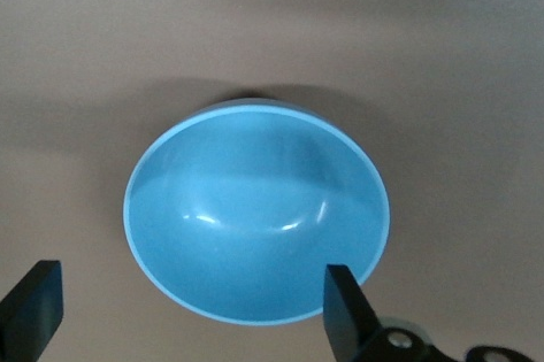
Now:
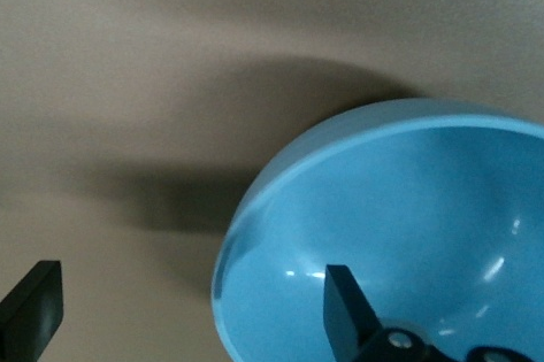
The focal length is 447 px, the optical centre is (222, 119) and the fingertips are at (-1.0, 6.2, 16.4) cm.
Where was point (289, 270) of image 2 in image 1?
[186, 214]
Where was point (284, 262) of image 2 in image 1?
[183, 207]
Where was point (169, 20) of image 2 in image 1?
[104, 61]
